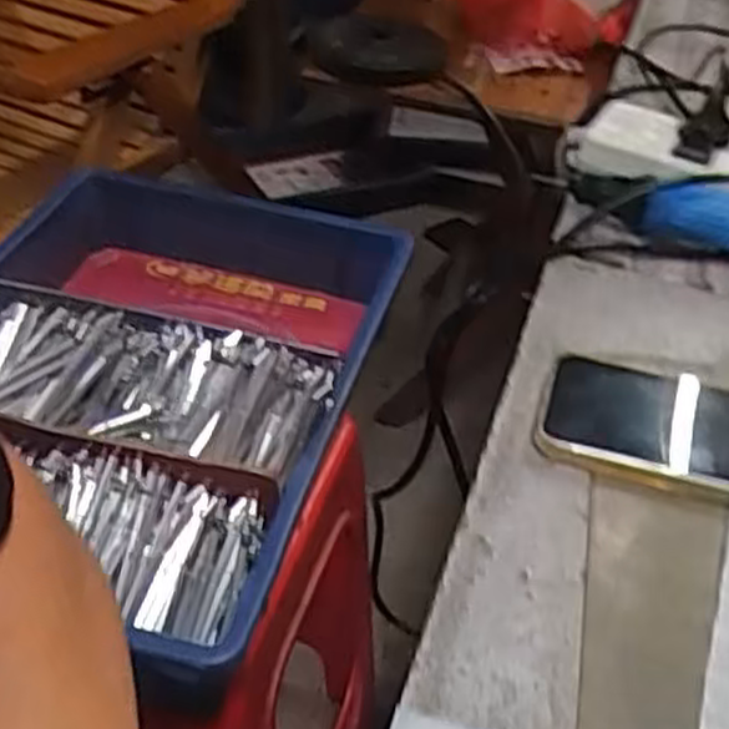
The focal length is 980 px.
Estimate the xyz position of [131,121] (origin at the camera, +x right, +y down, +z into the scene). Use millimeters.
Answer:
(-296, -308, 1260)

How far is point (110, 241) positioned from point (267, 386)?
1.024 ft

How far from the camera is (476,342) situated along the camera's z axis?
1.266m

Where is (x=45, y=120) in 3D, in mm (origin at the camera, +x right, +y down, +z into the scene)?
(-412, -315, 1282)

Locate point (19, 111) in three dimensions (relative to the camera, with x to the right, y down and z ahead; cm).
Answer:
(-44.8, -32.7, 128.7)

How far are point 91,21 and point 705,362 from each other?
1045 mm

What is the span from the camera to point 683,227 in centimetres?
56.8

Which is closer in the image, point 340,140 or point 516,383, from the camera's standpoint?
point 516,383

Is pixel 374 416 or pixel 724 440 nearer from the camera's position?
pixel 724 440

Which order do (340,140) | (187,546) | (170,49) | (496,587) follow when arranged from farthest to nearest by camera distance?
(340,140) > (170,49) > (187,546) > (496,587)

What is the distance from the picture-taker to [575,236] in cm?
56.7

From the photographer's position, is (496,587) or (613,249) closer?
(496,587)

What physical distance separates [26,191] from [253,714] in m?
0.776

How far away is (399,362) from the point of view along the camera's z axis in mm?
1423

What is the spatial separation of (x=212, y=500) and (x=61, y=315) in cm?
17.5

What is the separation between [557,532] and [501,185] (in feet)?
4.323

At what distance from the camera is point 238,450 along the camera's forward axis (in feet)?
1.893

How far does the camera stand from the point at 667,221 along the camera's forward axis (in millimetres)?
566

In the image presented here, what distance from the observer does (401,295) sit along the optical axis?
152.2 centimetres

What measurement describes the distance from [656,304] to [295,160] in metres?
1.332

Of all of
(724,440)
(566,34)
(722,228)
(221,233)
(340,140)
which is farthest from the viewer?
(340,140)

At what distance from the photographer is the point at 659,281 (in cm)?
56.2

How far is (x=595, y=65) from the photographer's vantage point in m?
0.962
